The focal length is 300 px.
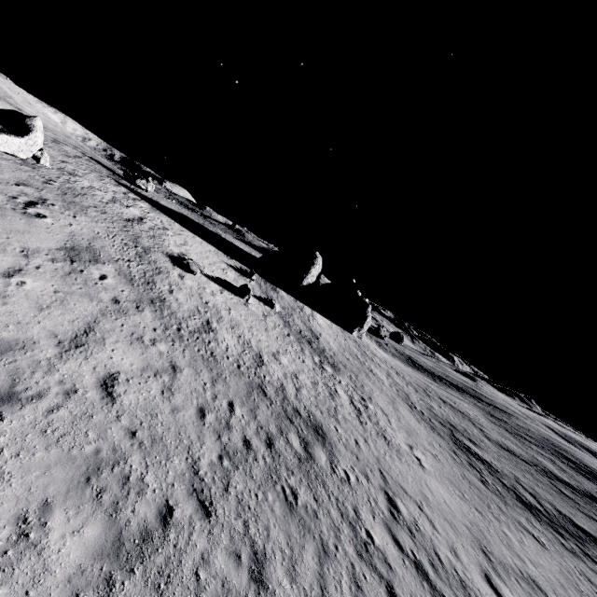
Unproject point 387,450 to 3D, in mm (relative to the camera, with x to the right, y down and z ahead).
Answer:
(5470, 9307, 18328)

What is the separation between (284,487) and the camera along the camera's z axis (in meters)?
10.1

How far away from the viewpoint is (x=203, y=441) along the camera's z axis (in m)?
9.67

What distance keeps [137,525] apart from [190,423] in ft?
11.8

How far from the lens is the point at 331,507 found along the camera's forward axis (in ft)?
35.0

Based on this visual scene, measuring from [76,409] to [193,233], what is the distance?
27.5 meters

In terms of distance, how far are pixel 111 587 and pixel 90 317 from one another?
8554 millimetres

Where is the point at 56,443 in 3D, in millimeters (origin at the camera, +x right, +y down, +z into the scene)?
(-5499, 3295, 6781)

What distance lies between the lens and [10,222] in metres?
12.6

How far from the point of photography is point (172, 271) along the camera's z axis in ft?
66.4

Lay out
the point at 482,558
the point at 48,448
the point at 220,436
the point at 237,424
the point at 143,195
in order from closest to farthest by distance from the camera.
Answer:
the point at 48,448, the point at 220,436, the point at 237,424, the point at 482,558, the point at 143,195

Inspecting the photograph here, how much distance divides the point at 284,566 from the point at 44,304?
10.9m

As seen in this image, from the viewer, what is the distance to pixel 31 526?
5340 mm

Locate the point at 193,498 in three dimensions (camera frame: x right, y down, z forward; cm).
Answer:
(-273, 520, 775)

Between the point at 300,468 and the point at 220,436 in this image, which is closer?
the point at 220,436

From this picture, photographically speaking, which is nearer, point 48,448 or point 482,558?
point 48,448

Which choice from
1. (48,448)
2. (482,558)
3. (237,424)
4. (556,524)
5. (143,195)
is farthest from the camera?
(143,195)

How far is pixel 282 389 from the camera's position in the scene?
1672cm

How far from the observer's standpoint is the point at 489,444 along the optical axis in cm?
3378

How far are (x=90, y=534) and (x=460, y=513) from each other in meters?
18.0

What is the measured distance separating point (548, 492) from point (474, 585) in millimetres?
25393

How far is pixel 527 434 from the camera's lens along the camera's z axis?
5334 centimetres

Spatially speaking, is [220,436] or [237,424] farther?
[237,424]
